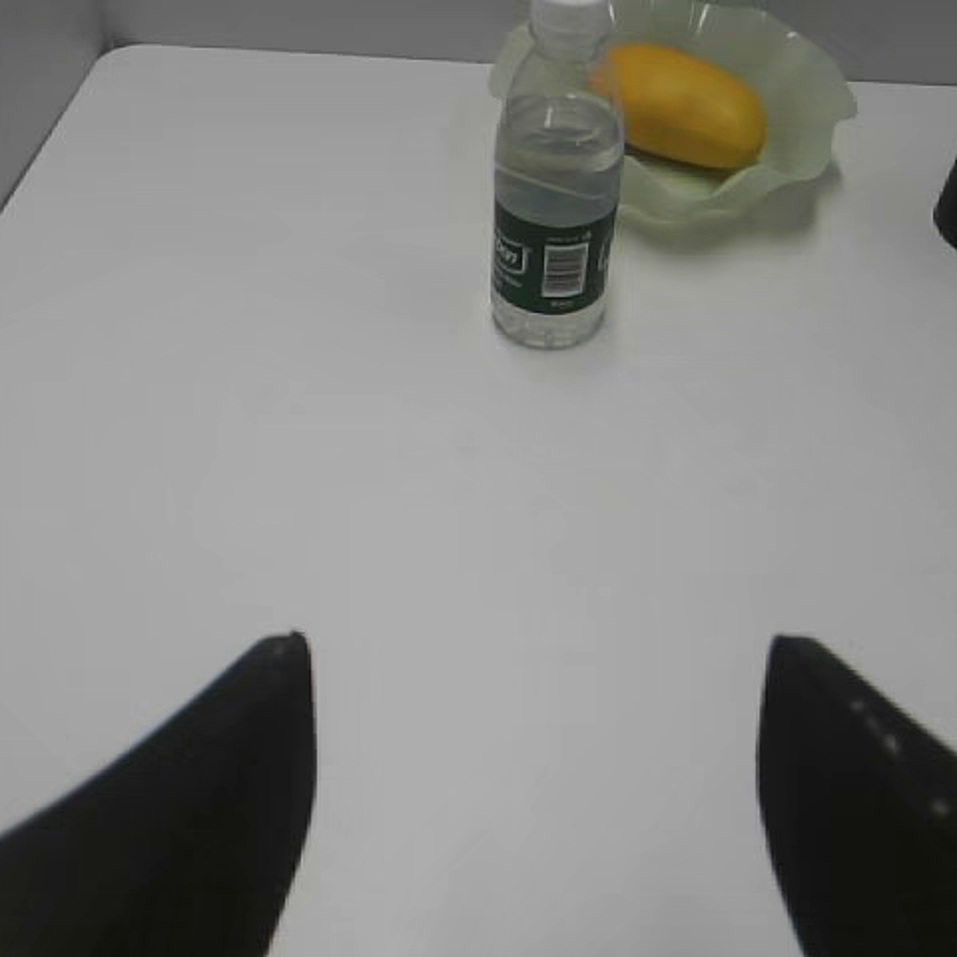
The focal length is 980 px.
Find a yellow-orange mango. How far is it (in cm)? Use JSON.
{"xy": [682, 104], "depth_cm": 58.0}
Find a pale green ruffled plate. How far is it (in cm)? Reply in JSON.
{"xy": [802, 140], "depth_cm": 59.3}
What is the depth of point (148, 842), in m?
0.075
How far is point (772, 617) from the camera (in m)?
0.404
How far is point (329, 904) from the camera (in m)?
0.325
